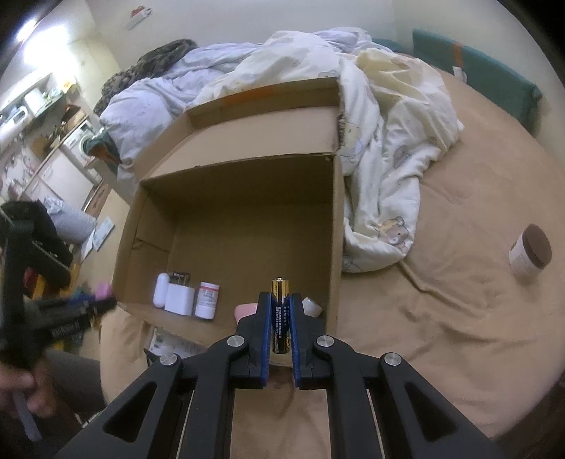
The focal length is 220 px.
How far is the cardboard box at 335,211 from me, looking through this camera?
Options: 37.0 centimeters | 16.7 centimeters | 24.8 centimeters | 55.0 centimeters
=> 16.7 centimeters
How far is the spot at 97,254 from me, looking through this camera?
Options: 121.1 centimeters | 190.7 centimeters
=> 121.1 centimeters
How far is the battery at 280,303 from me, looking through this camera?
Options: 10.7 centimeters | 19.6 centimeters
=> 10.7 centimeters
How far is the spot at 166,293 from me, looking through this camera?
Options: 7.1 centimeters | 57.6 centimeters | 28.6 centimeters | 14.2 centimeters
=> 28.6 centimeters
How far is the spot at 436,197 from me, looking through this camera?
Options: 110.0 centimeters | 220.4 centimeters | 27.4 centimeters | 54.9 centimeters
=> 27.4 centimeters
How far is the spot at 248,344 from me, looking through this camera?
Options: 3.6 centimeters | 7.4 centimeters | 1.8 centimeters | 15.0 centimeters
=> 7.4 centimeters
